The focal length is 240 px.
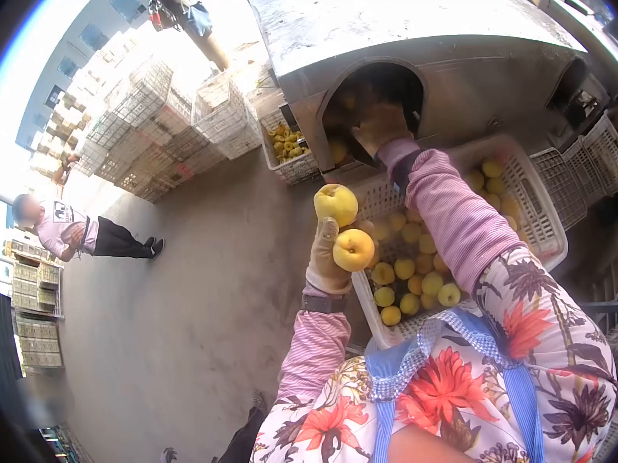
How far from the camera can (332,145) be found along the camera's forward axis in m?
0.446

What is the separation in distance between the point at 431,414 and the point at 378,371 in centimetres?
9.8

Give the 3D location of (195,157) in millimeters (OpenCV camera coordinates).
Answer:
(-993, -644, 1827)

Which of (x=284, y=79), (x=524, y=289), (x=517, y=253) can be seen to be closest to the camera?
(x=524, y=289)

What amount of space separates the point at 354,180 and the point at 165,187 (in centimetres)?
229.9

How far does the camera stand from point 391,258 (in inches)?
27.72

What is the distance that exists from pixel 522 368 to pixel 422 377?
107mm

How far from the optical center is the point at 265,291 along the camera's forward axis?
4.970 feet

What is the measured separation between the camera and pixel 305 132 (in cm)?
32.5

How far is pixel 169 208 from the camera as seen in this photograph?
6.960 ft

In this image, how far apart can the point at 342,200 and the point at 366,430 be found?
277 millimetres

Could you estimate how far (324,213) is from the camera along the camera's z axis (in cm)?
32.6

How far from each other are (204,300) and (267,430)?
5.541 feet

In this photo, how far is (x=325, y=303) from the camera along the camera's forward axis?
34.2 cm

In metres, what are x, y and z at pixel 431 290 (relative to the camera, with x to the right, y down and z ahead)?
(0.324, 0.157, 0.558)

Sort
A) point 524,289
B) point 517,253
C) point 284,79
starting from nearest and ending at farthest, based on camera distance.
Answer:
point 524,289 < point 517,253 < point 284,79

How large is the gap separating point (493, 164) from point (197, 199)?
216.1 cm

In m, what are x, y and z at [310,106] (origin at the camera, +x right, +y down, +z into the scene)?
(0.000, -0.162, 0.279)

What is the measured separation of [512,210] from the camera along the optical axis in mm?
473

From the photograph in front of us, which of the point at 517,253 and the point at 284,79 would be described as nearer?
the point at 517,253

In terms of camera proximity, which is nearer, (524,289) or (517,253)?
(524,289)

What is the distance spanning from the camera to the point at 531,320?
0.123 m
